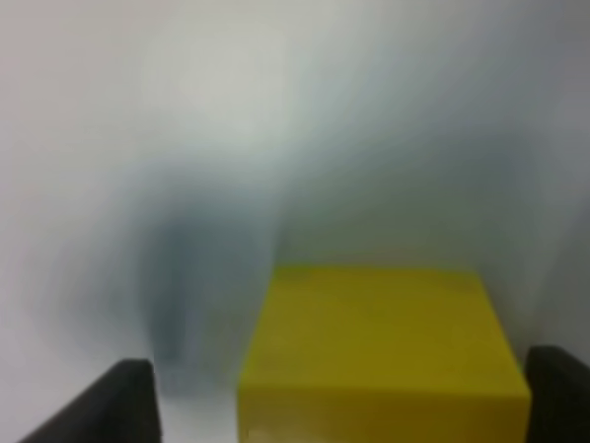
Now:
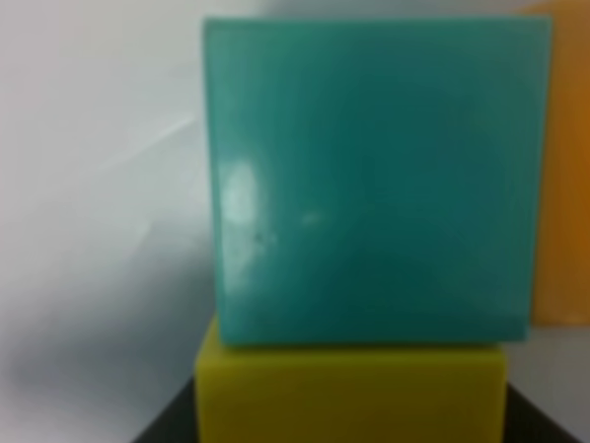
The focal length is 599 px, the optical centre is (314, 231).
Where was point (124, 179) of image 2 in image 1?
out of view
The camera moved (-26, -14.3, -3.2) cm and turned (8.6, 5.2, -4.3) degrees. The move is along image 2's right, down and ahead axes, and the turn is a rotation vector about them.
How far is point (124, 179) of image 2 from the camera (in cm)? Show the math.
Match in image 1: out of view, so can't triangulate
Depth by eye ≈ 13.0 cm
